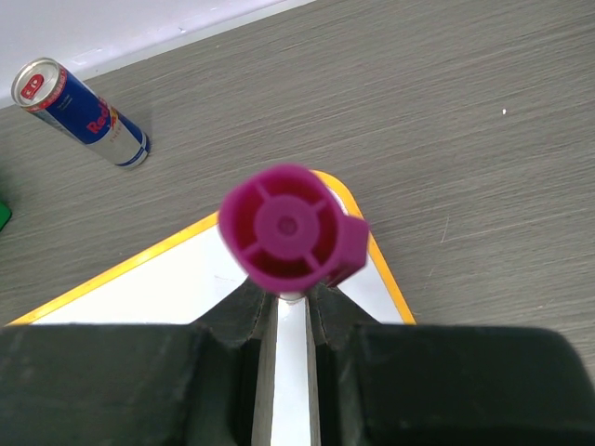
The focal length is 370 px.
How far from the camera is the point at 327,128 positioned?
385 mm

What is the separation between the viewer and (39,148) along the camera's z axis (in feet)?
1.57

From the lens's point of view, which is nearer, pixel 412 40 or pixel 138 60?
pixel 412 40

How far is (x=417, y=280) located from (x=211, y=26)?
0.41 meters

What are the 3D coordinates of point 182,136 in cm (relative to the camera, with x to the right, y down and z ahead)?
(-13.7, -10.2, 42.8)

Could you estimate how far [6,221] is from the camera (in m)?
0.46

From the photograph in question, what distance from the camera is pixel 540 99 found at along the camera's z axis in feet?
1.12

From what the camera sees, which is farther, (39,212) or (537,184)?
(39,212)

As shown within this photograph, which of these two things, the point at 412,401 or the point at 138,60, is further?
the point at 138,60

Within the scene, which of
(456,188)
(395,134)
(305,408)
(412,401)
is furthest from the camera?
(395,134)

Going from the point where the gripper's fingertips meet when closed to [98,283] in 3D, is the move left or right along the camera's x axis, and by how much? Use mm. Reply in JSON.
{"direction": "left", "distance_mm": 102}

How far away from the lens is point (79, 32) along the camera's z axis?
0.47m

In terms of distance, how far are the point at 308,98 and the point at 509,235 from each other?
24.4 cm

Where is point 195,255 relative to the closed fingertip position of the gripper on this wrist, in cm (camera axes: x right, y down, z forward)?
(-4.9, -0.2, 3.4)

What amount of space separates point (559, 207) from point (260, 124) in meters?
0.30

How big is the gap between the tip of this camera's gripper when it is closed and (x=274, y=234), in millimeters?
85

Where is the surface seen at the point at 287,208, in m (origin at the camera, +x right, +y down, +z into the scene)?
(-0.002, -0.003, 0.067)

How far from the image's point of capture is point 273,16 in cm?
44.7

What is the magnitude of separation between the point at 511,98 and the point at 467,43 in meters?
0.08

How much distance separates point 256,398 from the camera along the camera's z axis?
6.2 centimetres

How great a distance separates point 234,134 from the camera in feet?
1.35

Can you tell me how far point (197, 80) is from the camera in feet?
1.46

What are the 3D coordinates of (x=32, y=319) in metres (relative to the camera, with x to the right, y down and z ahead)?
(-0.143, 0.052, 0.193)

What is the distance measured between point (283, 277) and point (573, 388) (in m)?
0.04

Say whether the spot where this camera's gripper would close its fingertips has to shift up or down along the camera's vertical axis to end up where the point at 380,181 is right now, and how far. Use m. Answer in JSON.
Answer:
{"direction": "up", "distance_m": 0.058}

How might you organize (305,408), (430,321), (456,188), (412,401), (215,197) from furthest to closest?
(215,197), (456,188), (430,321), (305,408), (412,401)

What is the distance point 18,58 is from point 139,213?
0.30 metres
